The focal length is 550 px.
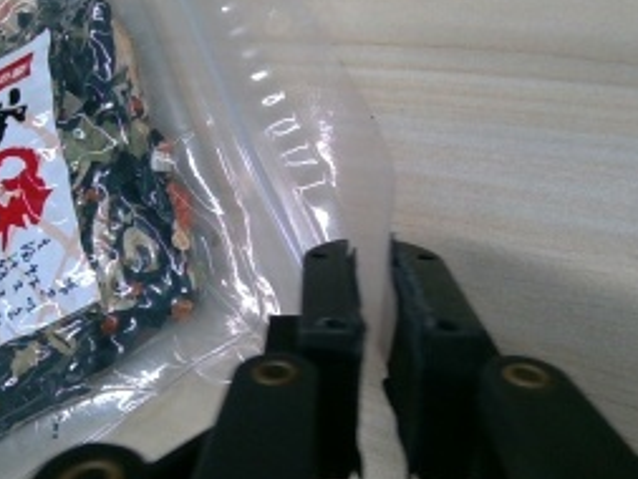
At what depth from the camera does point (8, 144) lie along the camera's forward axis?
15.9 cm

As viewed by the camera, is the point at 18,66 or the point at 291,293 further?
the point at 18,66

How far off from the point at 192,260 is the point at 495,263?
0.07 meters

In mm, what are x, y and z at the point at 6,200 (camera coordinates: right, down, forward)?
(-89, -11, 154)

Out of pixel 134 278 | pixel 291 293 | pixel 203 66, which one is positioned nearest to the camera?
pixel 291 293

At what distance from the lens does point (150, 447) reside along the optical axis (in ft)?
0.44

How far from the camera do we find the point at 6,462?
0.15 m

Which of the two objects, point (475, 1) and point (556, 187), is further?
point (475, 1)

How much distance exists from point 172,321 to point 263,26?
3.41 inches

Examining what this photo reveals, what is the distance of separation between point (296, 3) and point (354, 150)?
0.06 m

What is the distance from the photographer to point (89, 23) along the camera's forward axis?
0.17m

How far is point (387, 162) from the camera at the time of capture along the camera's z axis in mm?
126

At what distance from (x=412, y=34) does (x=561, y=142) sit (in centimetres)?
4.8

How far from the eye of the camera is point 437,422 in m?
0.07

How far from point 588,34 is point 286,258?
8.6 cm

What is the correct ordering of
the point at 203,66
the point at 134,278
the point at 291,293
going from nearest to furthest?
the point at 291,293 → the point at 134,278 → the point at 203,66

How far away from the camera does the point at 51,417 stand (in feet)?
0.48

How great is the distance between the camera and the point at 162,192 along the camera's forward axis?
0.14 metres

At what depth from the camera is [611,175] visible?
11.6 centimetres

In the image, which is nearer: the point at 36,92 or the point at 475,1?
the point at 475,1

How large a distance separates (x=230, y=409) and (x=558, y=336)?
0.08 m

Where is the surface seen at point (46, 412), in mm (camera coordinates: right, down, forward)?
(-73, 46, 145)

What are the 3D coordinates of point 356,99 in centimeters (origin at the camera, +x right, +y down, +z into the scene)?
(0.9, -3.5, 13.7)
